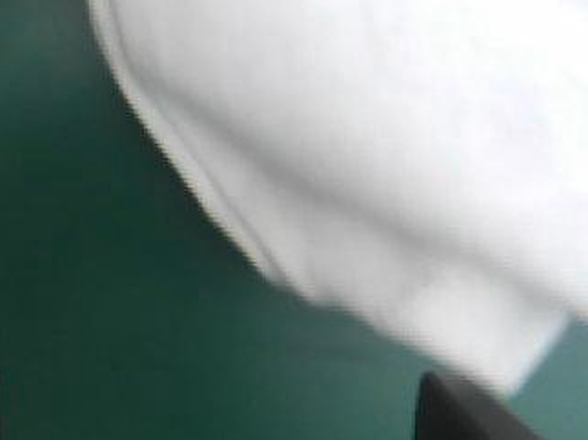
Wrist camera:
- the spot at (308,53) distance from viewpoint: 5 inches
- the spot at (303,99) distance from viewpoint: 5 inches
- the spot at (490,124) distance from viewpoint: 6 inches
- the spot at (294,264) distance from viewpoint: 6 inches
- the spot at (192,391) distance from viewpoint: 6 inches
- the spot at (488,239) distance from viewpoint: 6 inches
